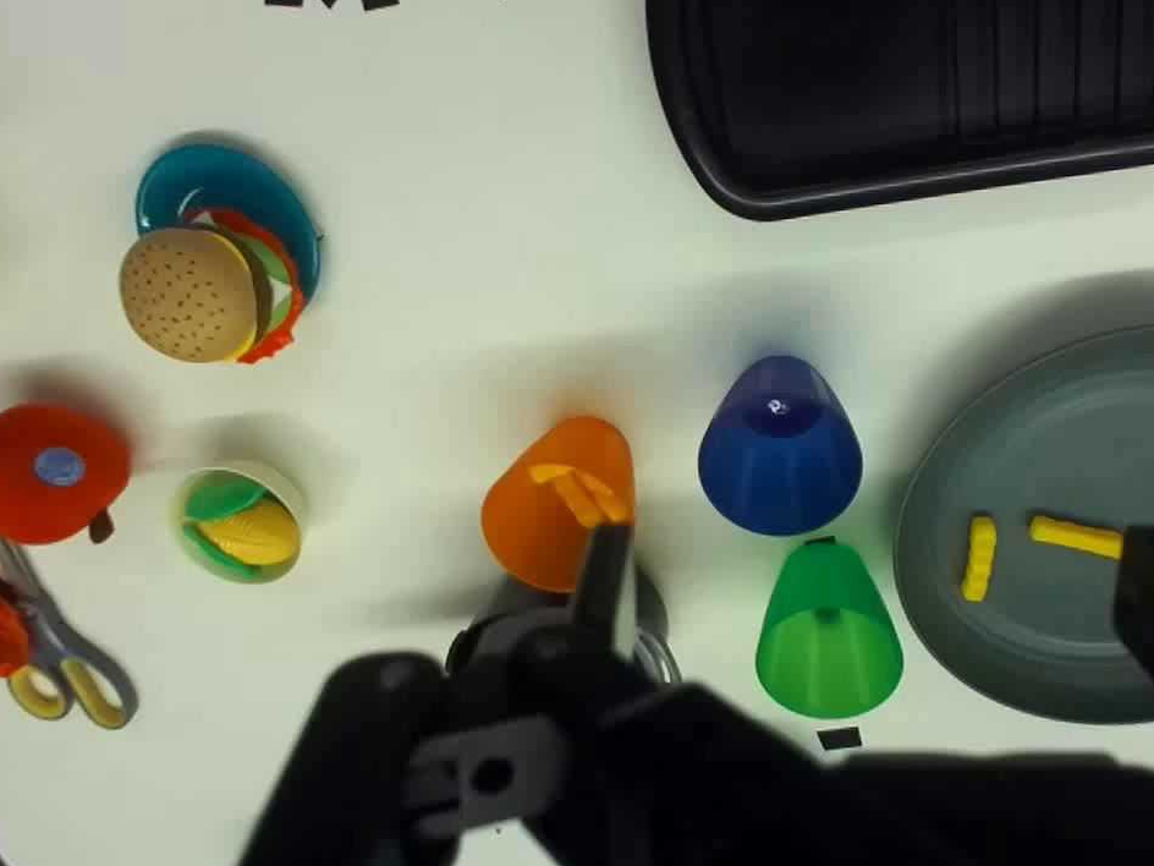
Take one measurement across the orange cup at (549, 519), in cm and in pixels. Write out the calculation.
Physical span ≈ 9.5 cm
Edge pixels: (505, 570), (622, 436)
Apparent span = sqrt((622 - 505)^2 + (570 - 436)^2) = 178 px
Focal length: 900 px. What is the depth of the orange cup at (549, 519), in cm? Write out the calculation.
Distance = focal length * physical span / apparent span = 900 * 9.5 / 178 = 48.0 cm
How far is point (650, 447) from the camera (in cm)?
51.9
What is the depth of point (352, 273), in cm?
48.6
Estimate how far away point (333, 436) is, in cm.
53.6
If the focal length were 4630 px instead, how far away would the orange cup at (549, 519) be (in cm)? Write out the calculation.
Distance = focal length * physical span / apparent span = 4630 * 9.5 / 178 = 247.1 cm
